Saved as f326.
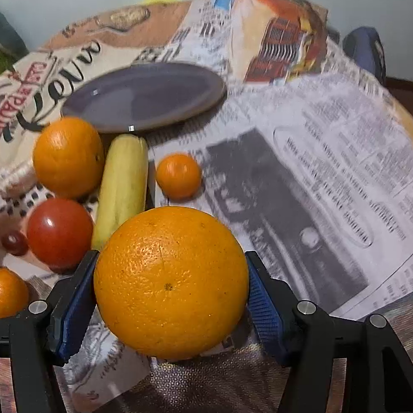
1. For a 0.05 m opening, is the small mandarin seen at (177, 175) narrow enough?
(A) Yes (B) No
(A) Yes
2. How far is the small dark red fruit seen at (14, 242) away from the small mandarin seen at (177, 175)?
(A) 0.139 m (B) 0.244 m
(A) 0.139 m
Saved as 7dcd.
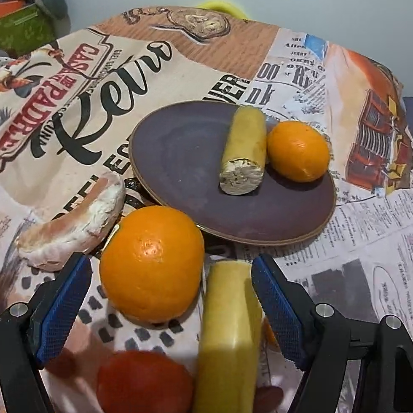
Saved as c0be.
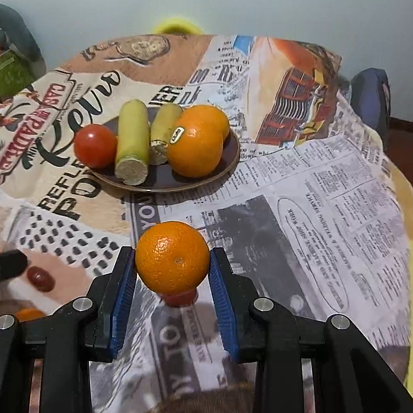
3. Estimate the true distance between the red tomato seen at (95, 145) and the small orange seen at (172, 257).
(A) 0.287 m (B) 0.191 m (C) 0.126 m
(B) 0.191 m
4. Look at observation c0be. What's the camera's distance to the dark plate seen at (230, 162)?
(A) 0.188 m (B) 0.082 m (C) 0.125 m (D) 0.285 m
(D) 0.285 m
